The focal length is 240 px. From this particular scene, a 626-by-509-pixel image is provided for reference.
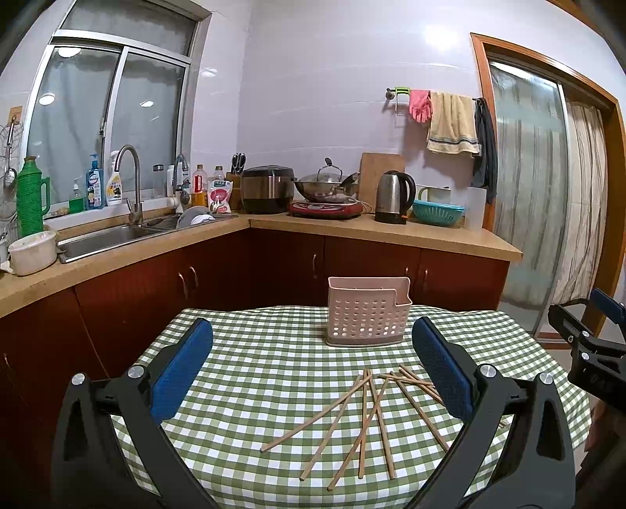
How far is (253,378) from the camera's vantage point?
15.74 inches

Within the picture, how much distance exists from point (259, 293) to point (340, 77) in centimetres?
137.8

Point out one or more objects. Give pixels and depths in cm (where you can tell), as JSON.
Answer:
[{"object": "bottles", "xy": [95, 186]}, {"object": "pink perforated holder", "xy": [366, 313], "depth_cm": 48.3}, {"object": "tap", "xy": [137, 189], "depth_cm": 88.6}, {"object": "green checked tablecloth", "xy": [242, 360], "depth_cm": 44.5}, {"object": "wooden chopsticks", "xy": [363, 419], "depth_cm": 31.1}]

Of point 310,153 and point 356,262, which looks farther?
point 310,153

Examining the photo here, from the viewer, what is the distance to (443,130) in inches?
40.78

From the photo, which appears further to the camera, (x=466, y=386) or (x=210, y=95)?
(x=210, y=95)

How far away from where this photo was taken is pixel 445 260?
768mm

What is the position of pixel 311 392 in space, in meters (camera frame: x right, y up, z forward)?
(-0.004, -0.247, 0.377)

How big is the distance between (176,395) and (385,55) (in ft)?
5.592

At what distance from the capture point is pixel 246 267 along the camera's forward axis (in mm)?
1078

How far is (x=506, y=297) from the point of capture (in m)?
1.316

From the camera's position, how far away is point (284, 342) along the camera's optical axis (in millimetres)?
516

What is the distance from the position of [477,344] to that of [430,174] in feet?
3.327

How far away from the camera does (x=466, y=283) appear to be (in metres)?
0.754

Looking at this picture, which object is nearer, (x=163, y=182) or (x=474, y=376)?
(x=474, y=376)

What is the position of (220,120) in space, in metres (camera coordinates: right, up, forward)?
(-0.656, 0.936, 1.431)

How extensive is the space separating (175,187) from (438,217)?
1371 mm

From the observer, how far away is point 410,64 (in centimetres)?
103.8
